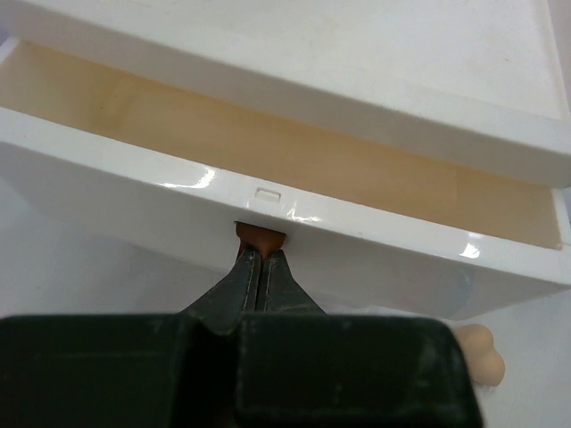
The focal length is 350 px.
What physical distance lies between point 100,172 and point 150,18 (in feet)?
0.203

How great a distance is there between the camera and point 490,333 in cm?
31.9

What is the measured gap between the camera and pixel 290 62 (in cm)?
12.8

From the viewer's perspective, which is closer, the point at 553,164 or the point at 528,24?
the point at 553,164

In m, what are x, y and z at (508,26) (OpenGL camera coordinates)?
(0.115, 0.096, -0.173)

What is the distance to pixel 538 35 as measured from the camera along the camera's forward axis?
0.565ft

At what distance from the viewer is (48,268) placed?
32.3 cm

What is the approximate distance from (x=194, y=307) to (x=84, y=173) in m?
0.074

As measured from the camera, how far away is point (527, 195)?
0.521ft

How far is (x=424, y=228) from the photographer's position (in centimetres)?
12.7

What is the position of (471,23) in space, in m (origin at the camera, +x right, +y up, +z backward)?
(0.095, 0.096, -0.171)

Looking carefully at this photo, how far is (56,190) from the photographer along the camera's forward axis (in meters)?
0.148

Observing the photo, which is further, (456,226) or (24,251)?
(24,251)

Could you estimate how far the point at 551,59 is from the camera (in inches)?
6.45

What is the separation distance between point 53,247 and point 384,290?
12.32 inches

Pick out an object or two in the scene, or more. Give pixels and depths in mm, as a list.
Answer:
- top drawer (268, 192): 124 mm

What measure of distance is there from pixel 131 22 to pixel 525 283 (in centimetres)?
17.7

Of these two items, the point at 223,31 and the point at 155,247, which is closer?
the point at 223,31
